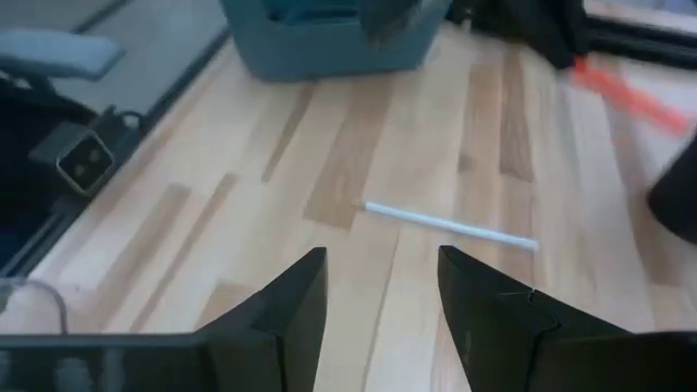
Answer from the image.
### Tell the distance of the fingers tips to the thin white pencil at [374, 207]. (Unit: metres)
0.228 metres in a straight line.

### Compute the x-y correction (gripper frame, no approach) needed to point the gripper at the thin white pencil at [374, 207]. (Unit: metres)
Shift 0.012 metres to the right and 0.071 metres down.

